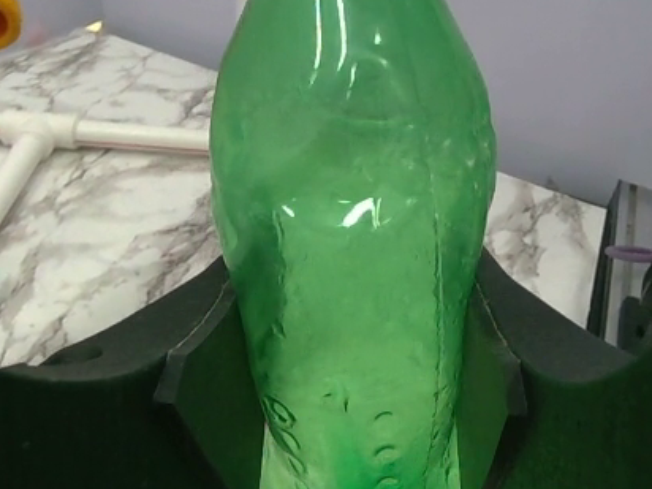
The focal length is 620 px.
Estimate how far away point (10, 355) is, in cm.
3.4
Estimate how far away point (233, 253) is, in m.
0.101
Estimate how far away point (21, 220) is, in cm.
51.5
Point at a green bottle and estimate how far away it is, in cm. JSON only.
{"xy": [353, 144], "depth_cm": 9.4}
